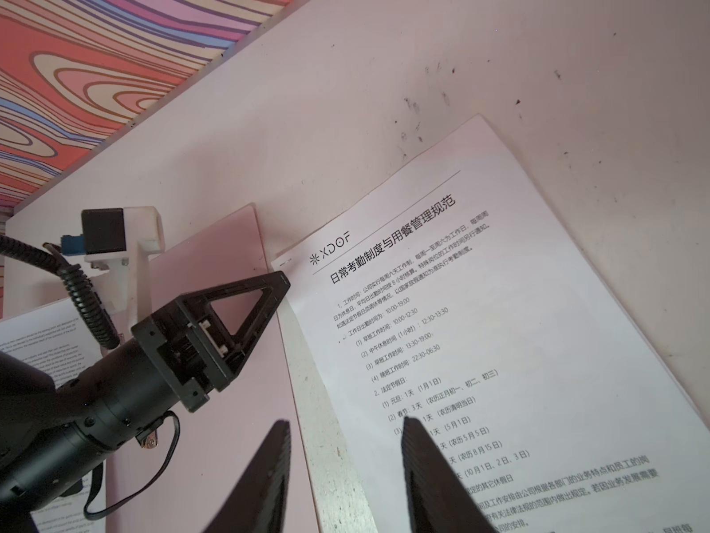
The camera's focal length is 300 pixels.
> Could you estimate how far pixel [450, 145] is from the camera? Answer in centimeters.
23.5
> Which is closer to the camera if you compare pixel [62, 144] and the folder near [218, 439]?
folder near [218, 439]
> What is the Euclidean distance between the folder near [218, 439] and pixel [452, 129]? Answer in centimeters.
35.2
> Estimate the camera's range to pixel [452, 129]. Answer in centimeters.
23.6
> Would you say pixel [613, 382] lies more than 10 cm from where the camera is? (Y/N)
Y
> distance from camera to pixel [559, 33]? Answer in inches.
8.4
